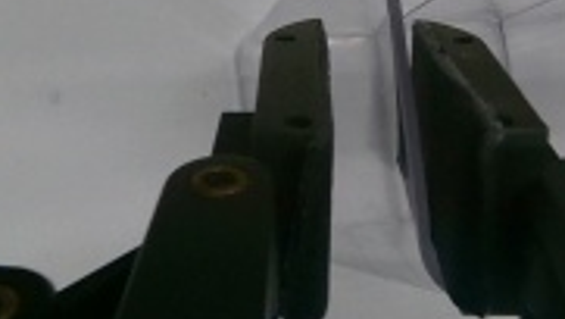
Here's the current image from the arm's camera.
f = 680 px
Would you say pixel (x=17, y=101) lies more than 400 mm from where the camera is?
no

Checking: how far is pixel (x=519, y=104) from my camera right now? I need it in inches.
About 3.3 in.

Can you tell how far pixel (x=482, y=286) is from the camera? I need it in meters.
Maybe 0.087 m.

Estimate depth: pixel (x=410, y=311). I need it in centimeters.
Pixel (x=410, y=311) sits about 19.4 cm away.

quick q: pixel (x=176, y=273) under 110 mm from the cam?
yes

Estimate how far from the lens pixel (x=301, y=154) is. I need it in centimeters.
Its depth is about 8.2 cm.

